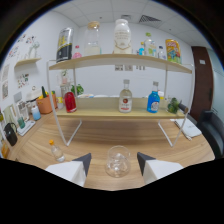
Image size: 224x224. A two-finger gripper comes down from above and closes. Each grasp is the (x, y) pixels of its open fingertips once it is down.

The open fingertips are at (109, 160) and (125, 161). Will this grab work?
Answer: No

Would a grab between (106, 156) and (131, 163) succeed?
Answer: Yes

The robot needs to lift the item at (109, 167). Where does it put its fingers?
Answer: [[103, 159], [132, 161]]

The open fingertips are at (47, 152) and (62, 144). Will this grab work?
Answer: Yes

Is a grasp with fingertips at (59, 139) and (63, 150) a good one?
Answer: No

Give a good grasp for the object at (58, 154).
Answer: [[50, 151], [59, 145]]

